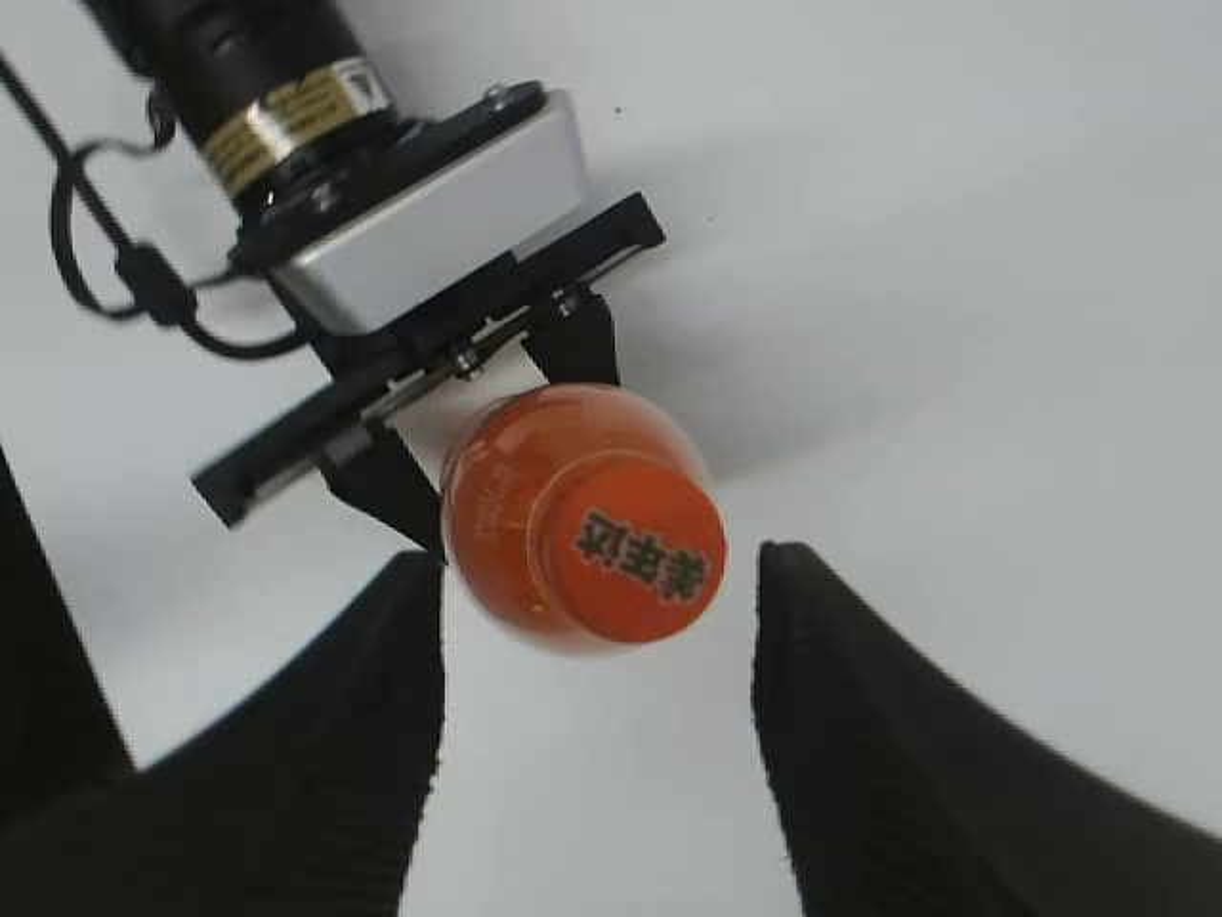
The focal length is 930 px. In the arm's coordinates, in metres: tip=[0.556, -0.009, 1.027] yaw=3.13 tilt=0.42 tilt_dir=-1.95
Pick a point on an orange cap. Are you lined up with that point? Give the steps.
Orange cap: at (631, 539)
Going straight down, the gripper lands at: (578, 579)
Error right in the image ≈ 0.008 m
Error up in the image ≈ 0.005 m
Image right, in the arm's axes = (cos(yaw), sin(yaw)) = (cos(3.13), sin(3.13)) = (-1.000, 0.012)
Image up, in the arm's axes = (-sin(yaw), cos(yaw)) = (-0.012, -1.000)
Move = error right × image right + error up × image up = 0.008 × (-1.000, 0.012) + 0.005 × (-0.012, -1.000) = (-0.008, -0.005) m
Target = tip + move = (0.556, -0.009) + (-0.008, -0.005) = (0.548, -0.014) m
Distance to move = √((-0.008)² + (-0.005)²) = 0.009 m
Lined up (within 0.02 m)? 0.009 < 0.02, so yes
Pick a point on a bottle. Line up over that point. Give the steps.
Bottle: at (579, 514)
Going straight down, the gripper lands at: (578, 579)
Error right in the image ≈ 0.000 m
Error up in the image ≈ 0.009 m
Image right, in the arm's axes = (cos(yaw), sin(yaw)) = (cos(3.13), sin(3.13)) = (-1.000, 0.012)
Image up, in the arm's axes = (-sin(yaw), cos(yaw)) = (-0.012, -1.000)
Move = error right × image right + error up × image up = 0.000 × (-1.000, 0.012) + 0.009 × (-0.012, -1.000) = (0.000, -0.009) m
Target = tip + move = (0.556, -0.009) + (0.000, -0.009) = (0.556, -0.018) m
Distance to move = √(0.000² + (-0.009)²) = 0.009 m
Already lined up (within 0.02 m)? 0.009 < 0.02, so yes
